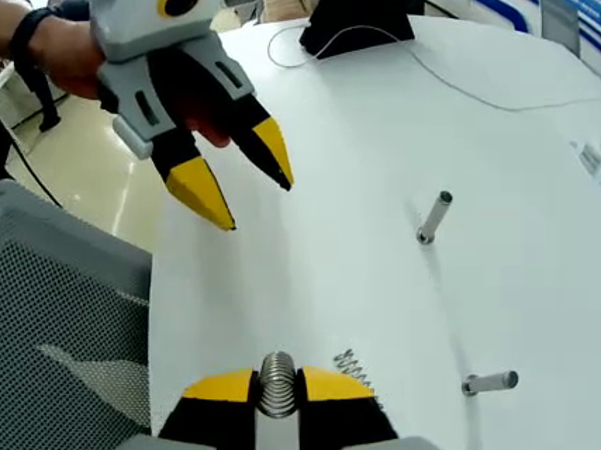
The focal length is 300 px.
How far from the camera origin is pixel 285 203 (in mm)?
271

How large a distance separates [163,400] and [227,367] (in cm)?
6.0

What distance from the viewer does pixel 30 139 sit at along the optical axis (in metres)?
1.941

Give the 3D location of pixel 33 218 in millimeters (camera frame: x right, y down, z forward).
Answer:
(-199, -6, 155)

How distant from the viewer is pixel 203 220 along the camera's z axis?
268 mm

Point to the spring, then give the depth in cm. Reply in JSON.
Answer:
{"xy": [275, 384], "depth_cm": 10.6}

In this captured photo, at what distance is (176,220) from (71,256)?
0.110 m

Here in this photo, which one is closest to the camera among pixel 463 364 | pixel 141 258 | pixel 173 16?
pixel 173 16

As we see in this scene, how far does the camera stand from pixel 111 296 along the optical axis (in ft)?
0.733

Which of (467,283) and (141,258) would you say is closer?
(467,283)

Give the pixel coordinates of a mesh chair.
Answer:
[35,360]

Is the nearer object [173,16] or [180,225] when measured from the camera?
[173,16]

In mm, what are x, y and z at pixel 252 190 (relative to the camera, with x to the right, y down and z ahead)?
(-46, -33, 283)

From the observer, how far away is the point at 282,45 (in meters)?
0.464

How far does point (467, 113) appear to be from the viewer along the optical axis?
333 mm

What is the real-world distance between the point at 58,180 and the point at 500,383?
2.272m

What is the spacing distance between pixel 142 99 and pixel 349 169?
202mm

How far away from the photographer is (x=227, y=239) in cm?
25.5

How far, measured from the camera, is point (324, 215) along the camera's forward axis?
10.28 inches
